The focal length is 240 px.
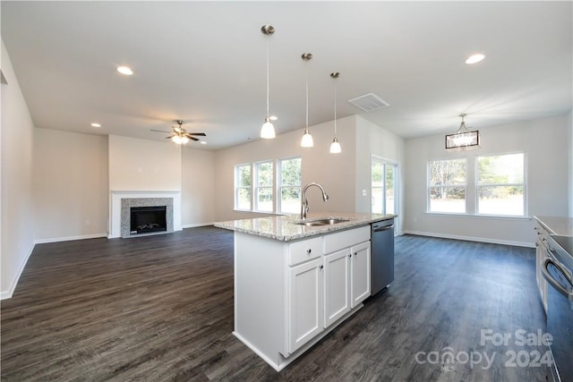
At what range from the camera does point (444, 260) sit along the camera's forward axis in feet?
13.9

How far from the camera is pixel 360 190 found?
191 inches

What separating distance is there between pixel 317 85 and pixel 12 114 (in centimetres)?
402

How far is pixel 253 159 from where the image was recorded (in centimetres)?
730

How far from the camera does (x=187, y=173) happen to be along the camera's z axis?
8258 mm

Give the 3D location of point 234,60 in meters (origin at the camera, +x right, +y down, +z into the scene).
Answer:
(-0.61, -1.52, 2.78)

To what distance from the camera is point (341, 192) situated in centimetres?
497

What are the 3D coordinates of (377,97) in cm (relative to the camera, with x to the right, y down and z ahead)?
(146, -149, 383)

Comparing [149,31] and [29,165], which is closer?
[149,31]

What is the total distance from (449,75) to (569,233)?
222 cm

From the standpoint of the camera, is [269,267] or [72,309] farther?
[72,309]

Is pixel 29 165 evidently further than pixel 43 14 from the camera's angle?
Yes

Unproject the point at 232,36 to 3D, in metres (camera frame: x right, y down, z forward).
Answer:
(-0.53, -1.52, 2.34)

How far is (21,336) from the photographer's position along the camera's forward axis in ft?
6.71

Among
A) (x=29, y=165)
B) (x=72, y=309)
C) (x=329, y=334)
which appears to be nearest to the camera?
(x=329, y=334)

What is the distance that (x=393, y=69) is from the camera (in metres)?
2.97

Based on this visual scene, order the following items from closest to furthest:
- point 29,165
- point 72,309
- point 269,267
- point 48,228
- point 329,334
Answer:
point 269,267, point 329,334, point 72,309, point 29,165, point 48,228

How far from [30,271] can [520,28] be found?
22.6 ft

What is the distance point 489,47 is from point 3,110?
5379 mm

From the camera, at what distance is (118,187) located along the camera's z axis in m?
6.47

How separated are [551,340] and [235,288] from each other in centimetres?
214

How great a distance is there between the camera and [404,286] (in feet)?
10.3

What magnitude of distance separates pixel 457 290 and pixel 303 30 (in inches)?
138
